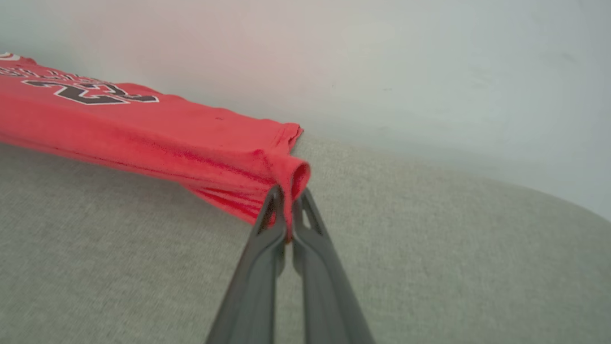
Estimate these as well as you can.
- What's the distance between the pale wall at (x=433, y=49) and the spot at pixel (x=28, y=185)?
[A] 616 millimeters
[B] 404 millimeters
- [B]
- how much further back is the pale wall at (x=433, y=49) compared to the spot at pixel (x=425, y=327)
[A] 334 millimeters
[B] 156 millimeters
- [B]
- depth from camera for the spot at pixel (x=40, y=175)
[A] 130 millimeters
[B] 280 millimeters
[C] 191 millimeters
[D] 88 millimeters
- [C]
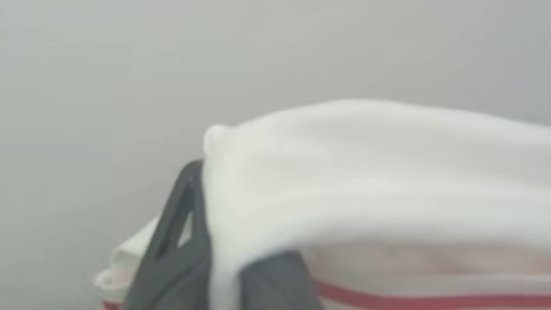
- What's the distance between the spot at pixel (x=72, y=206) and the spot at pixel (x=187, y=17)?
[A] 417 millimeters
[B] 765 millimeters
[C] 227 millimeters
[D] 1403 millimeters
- [C]
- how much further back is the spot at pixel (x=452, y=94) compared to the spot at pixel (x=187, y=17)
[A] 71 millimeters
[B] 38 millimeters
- [A]
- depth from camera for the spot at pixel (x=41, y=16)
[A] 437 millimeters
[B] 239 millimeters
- [A]
